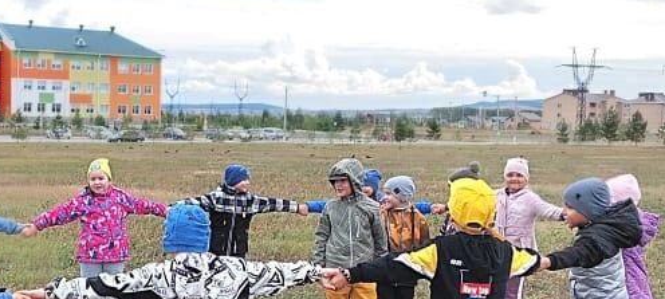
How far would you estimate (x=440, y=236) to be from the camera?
5597mm

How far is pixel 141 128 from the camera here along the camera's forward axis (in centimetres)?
7845

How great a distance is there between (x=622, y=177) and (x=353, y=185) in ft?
8.04

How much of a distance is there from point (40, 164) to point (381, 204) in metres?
29.3

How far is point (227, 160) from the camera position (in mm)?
42610

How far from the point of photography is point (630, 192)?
21.6ft

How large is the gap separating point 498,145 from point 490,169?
36099 mm

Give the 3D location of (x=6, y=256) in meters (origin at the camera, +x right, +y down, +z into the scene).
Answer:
(-4.64, 1.52, 13.55)

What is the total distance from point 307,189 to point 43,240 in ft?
41.1

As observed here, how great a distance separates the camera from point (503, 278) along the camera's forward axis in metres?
5.46

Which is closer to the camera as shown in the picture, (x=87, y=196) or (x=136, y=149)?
(x=87, y=196)

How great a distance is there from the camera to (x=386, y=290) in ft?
30.9

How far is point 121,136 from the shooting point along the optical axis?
6828 centimetres

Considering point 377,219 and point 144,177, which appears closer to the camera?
point 377,219

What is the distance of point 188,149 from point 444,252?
161ft

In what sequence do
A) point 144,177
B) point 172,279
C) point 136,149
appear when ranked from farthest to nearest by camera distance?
point 136,149 → point 144,177 → point 172,279

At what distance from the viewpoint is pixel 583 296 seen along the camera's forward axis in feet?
21.1

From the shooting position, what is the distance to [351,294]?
876 cm

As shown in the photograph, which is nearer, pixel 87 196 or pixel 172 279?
pixel 172 279

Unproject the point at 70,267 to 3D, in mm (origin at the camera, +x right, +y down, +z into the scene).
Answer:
(-3531, 1587, 12959)

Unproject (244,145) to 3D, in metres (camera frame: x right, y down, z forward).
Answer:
(-5.65, -0.26, 63.21)

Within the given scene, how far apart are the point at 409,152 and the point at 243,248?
48026 mm

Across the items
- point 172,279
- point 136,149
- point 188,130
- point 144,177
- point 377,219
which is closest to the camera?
point 172,279
